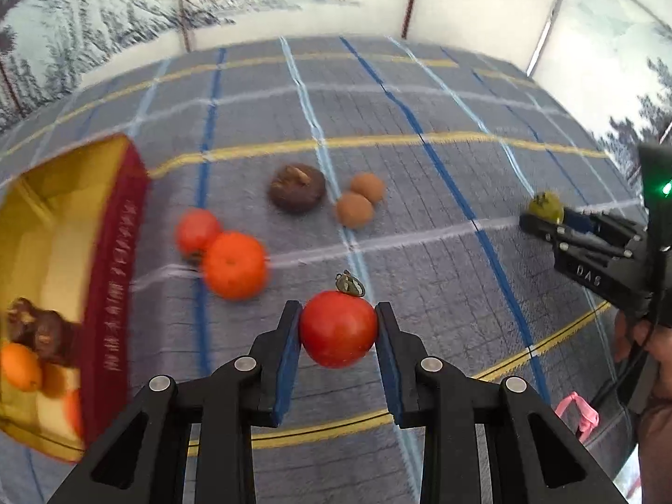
<question>For a two-finger grasp, how wide is the red tomato at (338, 328) (cm)? Format: JSON</question>
<answer>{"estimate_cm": 3.1}</answer>
<question>How far from the camera would you say the checked cloth at (429, 179) is (cm)? Format: JSON</question>
<answer>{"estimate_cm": 23.8}</answer>
<question>gripper aperture needed for the dark brown wrinkled fruit at (296, 188) (cm)? Format: JSON</question>
<answer>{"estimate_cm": 3.9}</answer>
<question>Out of the dark brown wrinkled fruit at (296, 188) and the small red fruit at (196, 231), which one is the farther away? Format: JSON</question>
<answer>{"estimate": "dark brown wrinkled fruit"}</answer>
<question>How far is the orange tangerine at (234, 264) from the dark brown wrinkled fruit at (296, 188) (cm)? Format: JSON</question>
<answer>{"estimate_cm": 6.9}</answer>
